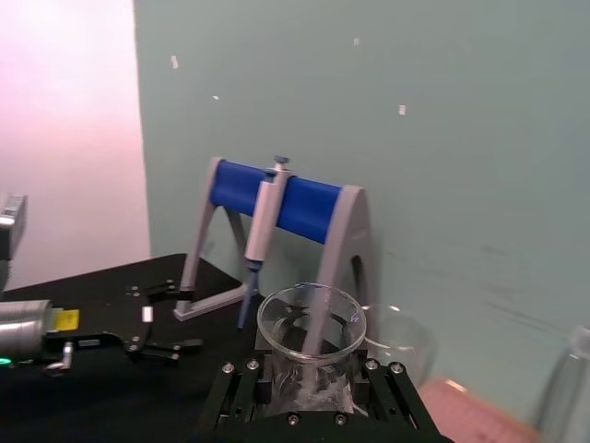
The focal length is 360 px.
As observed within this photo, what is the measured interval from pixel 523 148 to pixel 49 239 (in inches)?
42.43

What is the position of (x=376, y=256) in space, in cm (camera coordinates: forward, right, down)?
(50.1, 11.5, 4.7)

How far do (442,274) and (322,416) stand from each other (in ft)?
1.219

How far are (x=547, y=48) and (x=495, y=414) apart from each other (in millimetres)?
366

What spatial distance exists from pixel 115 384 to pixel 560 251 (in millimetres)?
526

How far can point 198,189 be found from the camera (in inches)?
33.37

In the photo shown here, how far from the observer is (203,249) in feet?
2.840

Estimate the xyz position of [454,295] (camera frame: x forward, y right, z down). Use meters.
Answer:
(0.425, 0.191, 0.087)

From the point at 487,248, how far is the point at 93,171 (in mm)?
972

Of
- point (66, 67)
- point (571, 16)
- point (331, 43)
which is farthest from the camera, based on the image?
point (66, 67)

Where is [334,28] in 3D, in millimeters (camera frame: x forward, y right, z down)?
(493, 56, -264)

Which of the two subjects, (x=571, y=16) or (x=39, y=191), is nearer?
(x=571, y=16)

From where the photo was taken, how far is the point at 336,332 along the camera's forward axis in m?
0.165

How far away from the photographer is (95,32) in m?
0.895

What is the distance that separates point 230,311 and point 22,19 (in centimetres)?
80.4

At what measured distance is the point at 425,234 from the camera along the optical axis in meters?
0.441

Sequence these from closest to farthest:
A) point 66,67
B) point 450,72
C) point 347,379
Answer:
point 347,379
point 450,72
point 66,67

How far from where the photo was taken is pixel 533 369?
1.225 ft

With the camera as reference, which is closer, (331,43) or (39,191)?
(331,43)

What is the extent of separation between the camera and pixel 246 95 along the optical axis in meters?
0.657

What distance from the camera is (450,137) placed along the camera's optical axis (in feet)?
1.310

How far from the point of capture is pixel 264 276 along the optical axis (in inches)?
27.69

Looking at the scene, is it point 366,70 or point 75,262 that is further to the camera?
point 75,262
